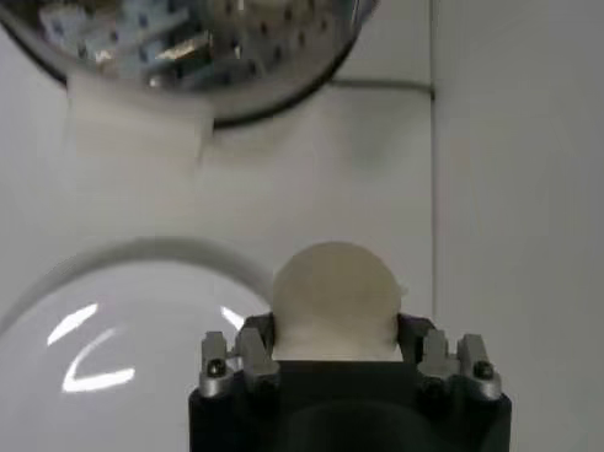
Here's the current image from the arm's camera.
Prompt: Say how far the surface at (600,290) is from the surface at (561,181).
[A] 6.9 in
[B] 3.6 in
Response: [B]

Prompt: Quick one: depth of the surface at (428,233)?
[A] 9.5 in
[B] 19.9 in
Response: [B]

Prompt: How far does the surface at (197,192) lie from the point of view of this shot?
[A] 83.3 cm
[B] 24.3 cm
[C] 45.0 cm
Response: [C]

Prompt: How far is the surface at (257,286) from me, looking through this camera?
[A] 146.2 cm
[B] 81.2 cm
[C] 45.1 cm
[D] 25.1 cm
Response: [C]

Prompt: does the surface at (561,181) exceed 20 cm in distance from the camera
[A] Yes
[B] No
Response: [A]

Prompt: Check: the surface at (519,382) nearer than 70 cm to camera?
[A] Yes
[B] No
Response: [A]

